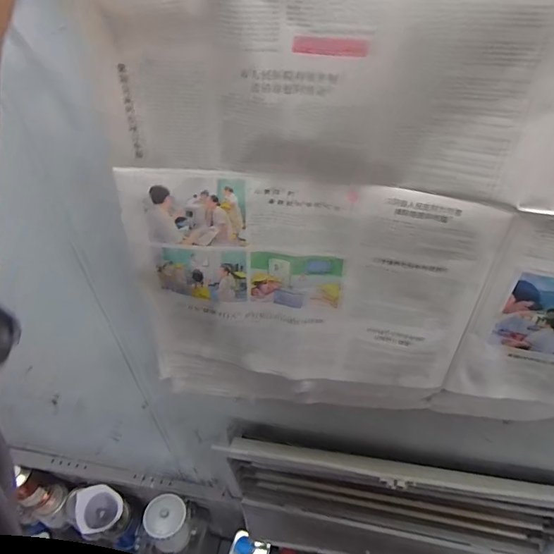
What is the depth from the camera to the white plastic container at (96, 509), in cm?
120.9
